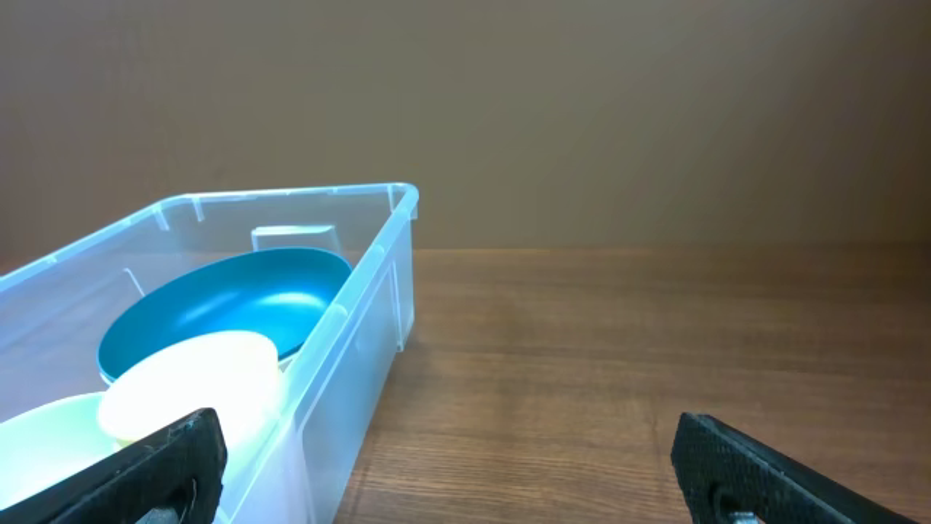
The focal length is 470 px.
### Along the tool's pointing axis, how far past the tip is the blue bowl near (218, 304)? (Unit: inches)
12.6in

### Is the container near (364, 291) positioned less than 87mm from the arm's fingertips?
no

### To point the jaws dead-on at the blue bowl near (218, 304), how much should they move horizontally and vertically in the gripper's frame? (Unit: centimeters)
left 23.5cm; down 15.6cm

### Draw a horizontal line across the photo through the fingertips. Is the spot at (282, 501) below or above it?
below

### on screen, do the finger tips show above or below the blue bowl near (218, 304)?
below

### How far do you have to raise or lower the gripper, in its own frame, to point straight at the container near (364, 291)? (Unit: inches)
down 2.1in

